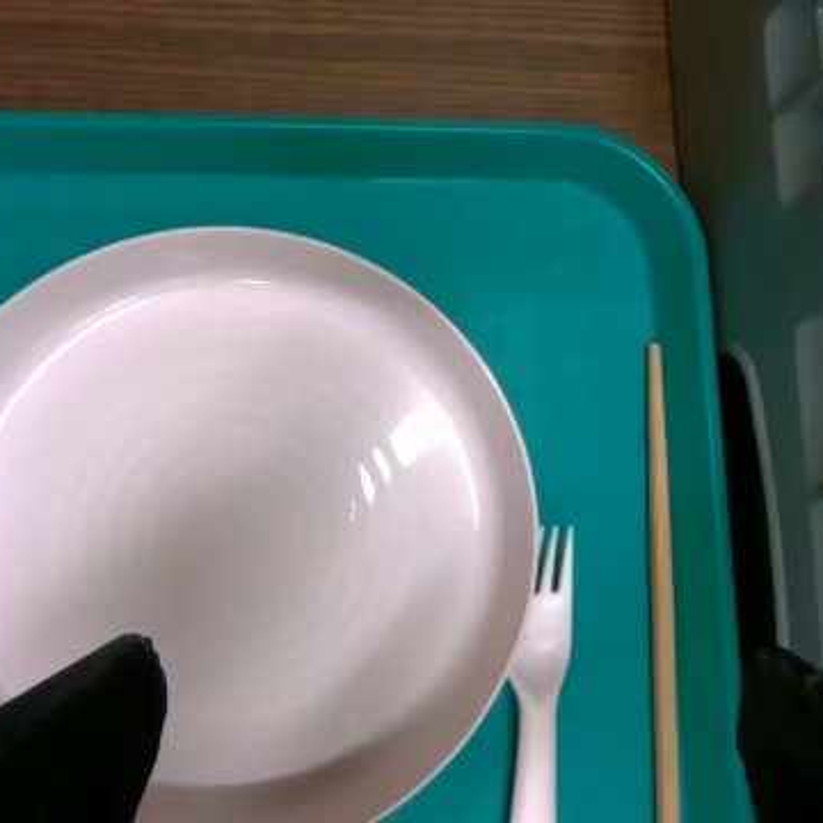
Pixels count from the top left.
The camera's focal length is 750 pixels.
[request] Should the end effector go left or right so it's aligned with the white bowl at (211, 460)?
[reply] left
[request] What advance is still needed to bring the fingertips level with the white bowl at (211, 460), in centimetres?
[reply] 13.1 centimetres
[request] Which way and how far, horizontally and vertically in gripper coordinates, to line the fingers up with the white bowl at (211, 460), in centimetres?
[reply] 7.6 centimetres to the left, 4.3 centimetres down
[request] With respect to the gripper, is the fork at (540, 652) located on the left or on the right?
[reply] right
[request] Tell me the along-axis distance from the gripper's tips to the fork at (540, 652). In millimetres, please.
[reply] 111 millimetres
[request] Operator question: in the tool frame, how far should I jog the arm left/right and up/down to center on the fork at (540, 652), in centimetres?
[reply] 2.8 centimetres to the right, 10.3 centimetres down
